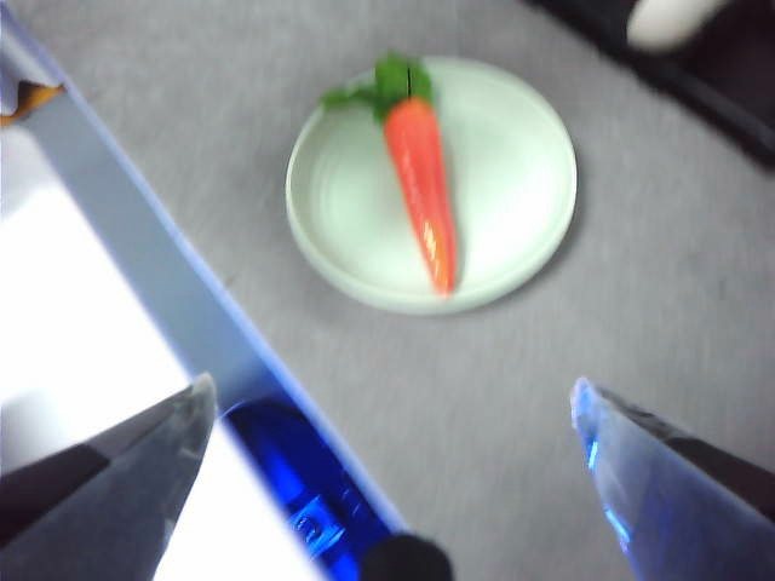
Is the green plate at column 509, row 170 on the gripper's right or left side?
right
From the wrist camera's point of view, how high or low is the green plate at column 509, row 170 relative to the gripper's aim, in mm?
9 up
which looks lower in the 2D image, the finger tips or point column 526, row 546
point column 526, row 546
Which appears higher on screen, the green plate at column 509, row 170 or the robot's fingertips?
the green plate at column 509, row 170
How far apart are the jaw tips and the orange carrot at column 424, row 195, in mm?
250
